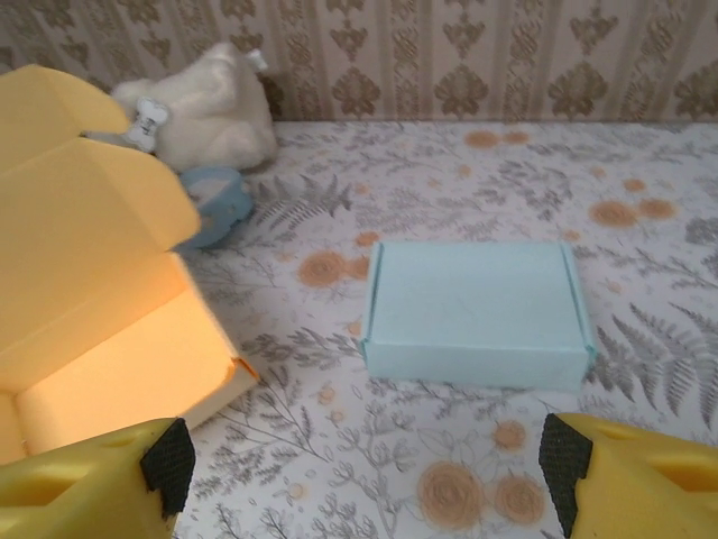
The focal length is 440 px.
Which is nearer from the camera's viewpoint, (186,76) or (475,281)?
(475,281)

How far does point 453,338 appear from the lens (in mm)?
295

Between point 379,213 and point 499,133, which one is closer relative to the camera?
point 379,213

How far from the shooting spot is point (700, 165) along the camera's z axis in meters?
0.45

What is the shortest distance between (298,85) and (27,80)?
16.72 inches

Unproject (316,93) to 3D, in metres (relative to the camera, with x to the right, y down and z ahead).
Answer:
(-0.064, -0.247, 0.615)

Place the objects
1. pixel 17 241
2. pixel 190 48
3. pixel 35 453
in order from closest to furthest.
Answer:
pixel 17 241 < pixel 35 453 < pixel 190 48

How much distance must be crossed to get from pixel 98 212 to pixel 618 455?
298 mm

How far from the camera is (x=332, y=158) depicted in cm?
53.9

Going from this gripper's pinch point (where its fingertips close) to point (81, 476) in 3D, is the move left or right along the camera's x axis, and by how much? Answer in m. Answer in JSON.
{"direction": "left", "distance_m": 0.046}

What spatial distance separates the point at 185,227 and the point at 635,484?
28.6 centimetres

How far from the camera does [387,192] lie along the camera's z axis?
48.0 cm

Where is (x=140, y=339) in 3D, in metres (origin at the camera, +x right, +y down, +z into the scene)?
(-0.168, 0.053, 0.330)

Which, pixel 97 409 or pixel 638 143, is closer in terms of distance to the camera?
pixel 97 409

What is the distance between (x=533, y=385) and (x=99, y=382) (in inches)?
12.26

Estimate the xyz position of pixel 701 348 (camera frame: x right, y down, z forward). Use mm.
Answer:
(245, 57, 313)

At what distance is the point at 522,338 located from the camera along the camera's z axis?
288 mm

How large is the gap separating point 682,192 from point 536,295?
244mm

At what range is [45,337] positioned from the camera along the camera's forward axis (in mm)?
302

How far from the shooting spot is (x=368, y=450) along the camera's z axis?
0.29 meters

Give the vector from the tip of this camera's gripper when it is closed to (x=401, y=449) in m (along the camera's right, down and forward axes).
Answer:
(0.025, 0.084, 0.196)

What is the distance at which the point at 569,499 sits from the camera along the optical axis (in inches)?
3.28

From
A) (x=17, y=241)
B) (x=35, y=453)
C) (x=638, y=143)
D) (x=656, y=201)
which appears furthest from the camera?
(x=638, y=143)

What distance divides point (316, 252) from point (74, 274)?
20.5cm

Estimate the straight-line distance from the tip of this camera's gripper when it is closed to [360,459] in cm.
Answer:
21.4

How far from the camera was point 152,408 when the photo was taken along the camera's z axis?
0.991 ft

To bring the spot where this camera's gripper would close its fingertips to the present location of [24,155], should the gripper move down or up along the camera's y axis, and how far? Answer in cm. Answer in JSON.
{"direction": "up", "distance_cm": 9.8}
